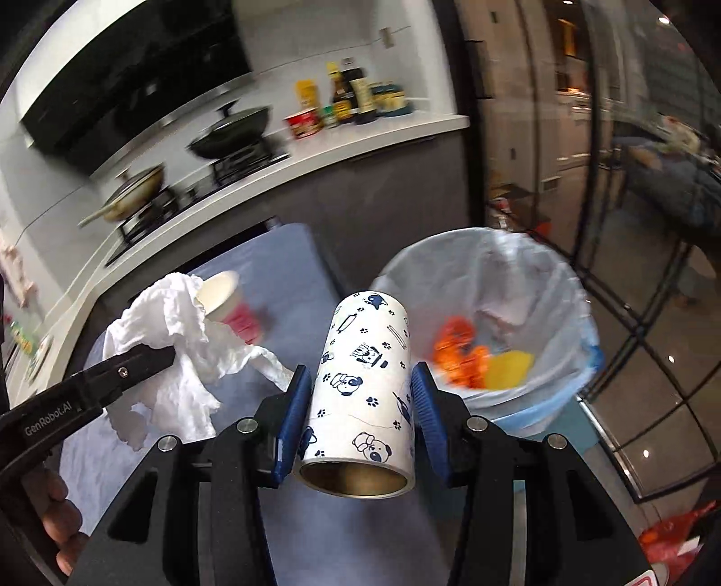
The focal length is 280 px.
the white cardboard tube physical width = 3.8 cm
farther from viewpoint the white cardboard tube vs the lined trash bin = the lined trash bin
